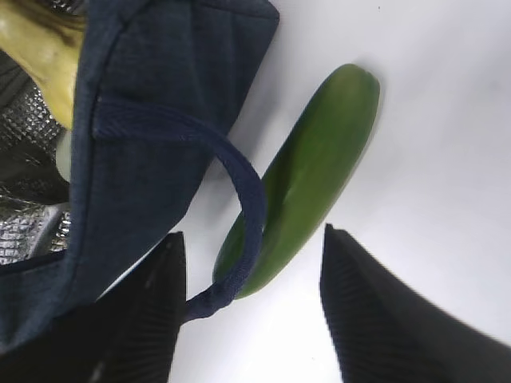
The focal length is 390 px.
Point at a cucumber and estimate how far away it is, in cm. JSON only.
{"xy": [307, 175], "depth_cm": 23.7}
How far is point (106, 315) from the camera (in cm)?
7.5
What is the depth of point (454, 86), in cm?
25.5
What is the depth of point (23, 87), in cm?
38.8
